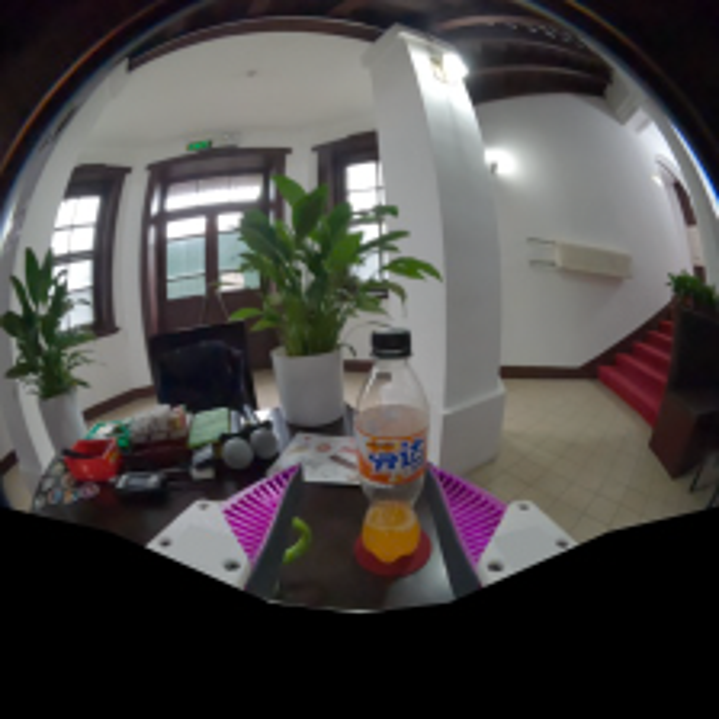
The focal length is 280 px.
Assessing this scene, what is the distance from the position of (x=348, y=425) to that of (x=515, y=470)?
46.51 inches

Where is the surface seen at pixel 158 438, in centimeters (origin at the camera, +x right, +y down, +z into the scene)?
(-40.7, 16.1, 43.6)

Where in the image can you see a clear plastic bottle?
(393, 450)

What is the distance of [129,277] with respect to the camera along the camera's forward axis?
7.786ft

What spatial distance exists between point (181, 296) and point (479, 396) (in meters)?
3.58

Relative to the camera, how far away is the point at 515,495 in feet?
3.48

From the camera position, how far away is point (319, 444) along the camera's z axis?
506 mm

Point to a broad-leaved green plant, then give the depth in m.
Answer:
(316, 274), 0.589 m

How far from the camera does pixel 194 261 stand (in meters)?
3.06

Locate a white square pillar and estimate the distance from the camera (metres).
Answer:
(444, 226), 1.036 metres

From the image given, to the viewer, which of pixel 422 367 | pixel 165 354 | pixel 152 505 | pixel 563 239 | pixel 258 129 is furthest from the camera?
pixel 258 129

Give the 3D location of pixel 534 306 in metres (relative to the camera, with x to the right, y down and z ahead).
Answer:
(1.840, -0.546, 2.535)

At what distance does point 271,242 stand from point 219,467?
0.46m

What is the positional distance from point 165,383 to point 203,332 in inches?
10.31

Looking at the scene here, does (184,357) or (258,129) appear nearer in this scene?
(184,357)

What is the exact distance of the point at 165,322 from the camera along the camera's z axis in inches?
118.60

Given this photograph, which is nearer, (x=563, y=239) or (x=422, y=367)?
(x=422, y=367)

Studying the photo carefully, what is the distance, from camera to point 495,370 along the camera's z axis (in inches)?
52.98

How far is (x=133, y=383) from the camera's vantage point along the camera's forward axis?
2624 millimetres

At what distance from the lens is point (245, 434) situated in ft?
1.46
